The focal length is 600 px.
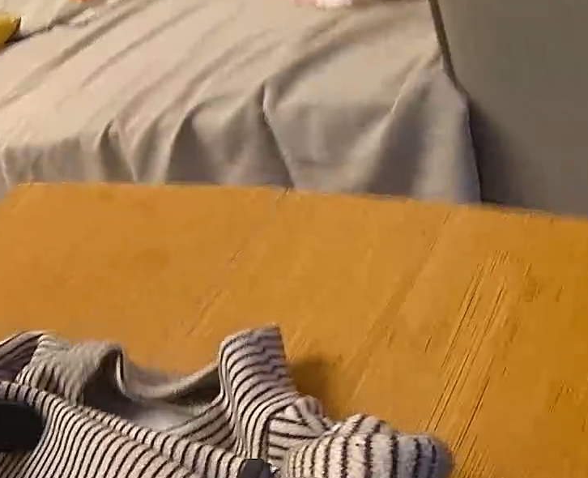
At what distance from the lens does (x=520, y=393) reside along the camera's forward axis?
0.584 feet

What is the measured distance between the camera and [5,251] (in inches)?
14.95

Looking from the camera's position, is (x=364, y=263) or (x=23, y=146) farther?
(x=23, y=146)

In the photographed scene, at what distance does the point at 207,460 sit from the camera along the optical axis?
151 mm

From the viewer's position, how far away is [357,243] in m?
0.260

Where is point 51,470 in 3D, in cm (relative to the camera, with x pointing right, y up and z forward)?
(-7.7, -6.9, 16.7)

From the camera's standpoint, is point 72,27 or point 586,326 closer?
point 586,326

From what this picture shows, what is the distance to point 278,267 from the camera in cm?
26.5

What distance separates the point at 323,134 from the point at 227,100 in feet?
0.422

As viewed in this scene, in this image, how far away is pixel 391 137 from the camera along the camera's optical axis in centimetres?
54.7

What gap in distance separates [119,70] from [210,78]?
0.243 meters

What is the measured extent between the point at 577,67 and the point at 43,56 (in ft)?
3.680

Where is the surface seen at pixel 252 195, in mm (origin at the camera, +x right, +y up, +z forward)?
(-22, 23, 317)

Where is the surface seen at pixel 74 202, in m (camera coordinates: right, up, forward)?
(-0.149, 0.028, 0.391)

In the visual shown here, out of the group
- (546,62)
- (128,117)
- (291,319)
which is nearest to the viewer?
(291,319)

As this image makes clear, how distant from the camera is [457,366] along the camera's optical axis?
19.4 centimetres

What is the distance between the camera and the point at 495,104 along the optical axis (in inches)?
19.97

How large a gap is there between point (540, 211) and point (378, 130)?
0.570ft

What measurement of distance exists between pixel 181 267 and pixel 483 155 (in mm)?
356

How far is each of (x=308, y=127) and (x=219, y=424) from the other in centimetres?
46.7

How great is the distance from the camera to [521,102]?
1.614 feet

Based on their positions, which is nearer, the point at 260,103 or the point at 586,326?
the point at 586,326

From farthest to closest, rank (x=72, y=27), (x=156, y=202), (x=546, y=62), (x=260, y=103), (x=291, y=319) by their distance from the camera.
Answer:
(x=72, y=27) → (x=260, y=103) → (x=546, y=62) → (x=156, y=202) → (x=291, y=319)
